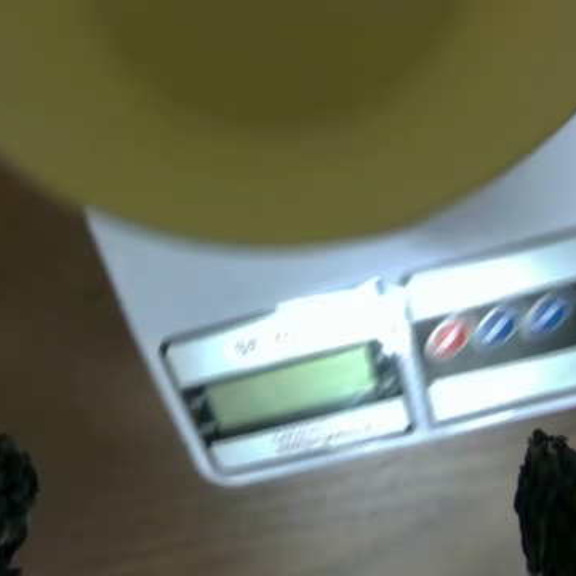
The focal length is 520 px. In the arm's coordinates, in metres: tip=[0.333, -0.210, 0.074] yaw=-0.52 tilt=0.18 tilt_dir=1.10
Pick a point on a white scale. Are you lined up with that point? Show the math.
White scale: pixel (333, 352)
Where the gripper would land: (278, 345)
Gap right in the image ~ 0.017 m
Gap up in the image ~ -0.003 m
Image right, in the arm's axes = (cos(yaw), sin(yaw)) = (cos(-0.52), sin(-0.52)) = (0.868, -0.497)
Image up, in the arm's axes = (-sin(yaw), cos(yaw)) = (0.497, 0.868)
Move = gap right * image right + gap up * image up = 0.017 * (0.868, -0.497) + (-0.003) * (0.497, 0.868) = (0.013, -0.011) m
Goal = tip + move = (0.333, -0.210) + (0.013, -0.011) = (0.346, -0.221) m
Distance to move = sqrt(0.013**2 + (-0.011)**2) = 0.017 m
Lined up (within 0.02 m)? 0.017 < 0.02, so yes
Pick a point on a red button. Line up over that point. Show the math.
Red button: pixel (452, 335)
Where the gripper would land: (278, 345)
Gap right in the image ~ 0.051 m
Gap up in the image ~ 0.003 m
Image right, in the arm's axes = (cos(yaw), sin(yaw)) = (cos(-0.52), sin(-0.52)) = (0.868, -0.497)
Image up, in the arm's axes = (-sin(yaw), cos(yaw)) = (0.497, 0.868)
Move = gap right * image right + gap up * image up = 0.051 * (0.868, -0.497) + 0.003 * (0.497, 0.868) = (0.046, -0.023) m
Goal = tip + move = (0.333, -0.210) + (0.046, -0.023) = (0.379, -0.233) m
Distance to move = sqrt(0.046**2 + (-0.023)**2) = 0.051 m
Lined up already (within 0.02 m)? 0.051 >= 0.02, so no
